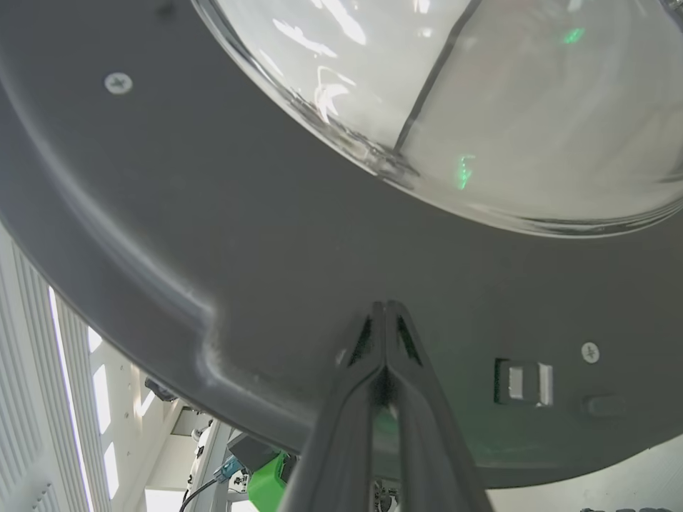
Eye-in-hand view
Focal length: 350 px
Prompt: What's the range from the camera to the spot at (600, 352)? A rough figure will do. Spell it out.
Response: one hundred four millimetres

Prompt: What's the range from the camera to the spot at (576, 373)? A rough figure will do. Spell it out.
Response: one hundred one millimetres

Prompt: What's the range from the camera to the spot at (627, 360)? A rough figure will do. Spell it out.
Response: one hundred four millimetres

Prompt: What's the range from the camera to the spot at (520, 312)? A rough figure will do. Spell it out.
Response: one hundred six millimetres

